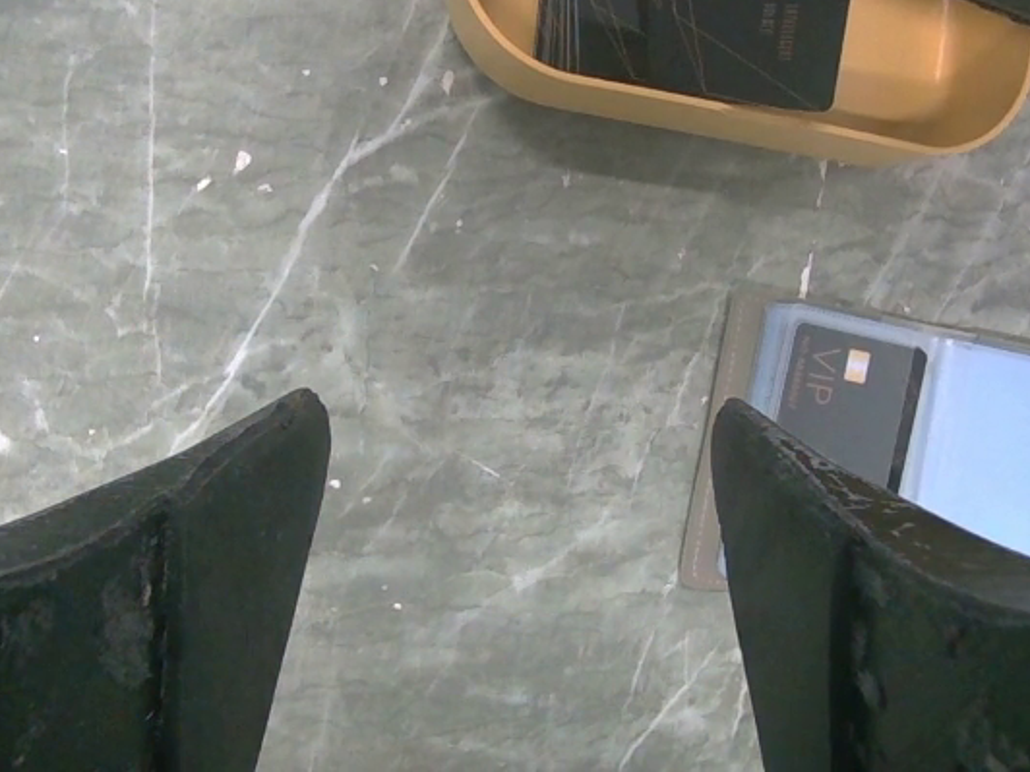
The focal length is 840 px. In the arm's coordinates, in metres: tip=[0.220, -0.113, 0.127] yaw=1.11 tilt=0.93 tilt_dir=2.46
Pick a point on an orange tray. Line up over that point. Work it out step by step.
Orange tray: at (938, 60)
Where the gripper would land: (427, 369)
Error right in the image ~ 0.179 m
Error up in the image ~ 0.110 m
Image right, in the arm's axes = (cos(yaw), sin(yaw)) = (cos(1.11), sin(1.11)) = (0.445, 0.896)
Image up, in the arm's axes = (-sin(yaw), cos(yaw)) = (-0.896, 0.445)
Move = error right * image right + error up * image up = 0.179 * (0.445, 0.896) + 0.110 * (-0.896, 0.445) = (-0.019, 0.209) m
Goal = tip + move = (0.220, -0.113) + (-0.019, 0.209) = (0.201, 0.096) m
Distance to move = sqrt((-0.019)**2 + 0.209**2) = 0.210 m
Lined up already (within 0.02 m)? 0.210 >= 0.02, so no
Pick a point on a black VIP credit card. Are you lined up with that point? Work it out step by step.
Black VIP credit card: at (852, 384)
Where the gripper would land: (427, 369)
Error right in the image ~ 0.144 m
Error up in the image ~ -0.005 m
Image right, in the arm's axes = (cos(yaw), sin(yaw)) = (cos(1.11), sin(1.11)) = (0.445, 0.896)
Image up, in the arm's axes = (-sin(yaw), cos(yaw)) = (-0.896, 0.445)
Move = error right * image right + error up * image up = 0.144 * (0.445, 0.896) + (-0.005) * (-0.896, 0.445) = (0.069, 0.127) m
Goal = tip + move = (0.220, -0.113) + (0.069, 0.127) = (0.289, 0.014) m
Distance to move = sqrt(0.069**2 + 0.127**2) = 0.145 m
Lined up (within 0.02 m)? 0.145 >= 0.02, so no
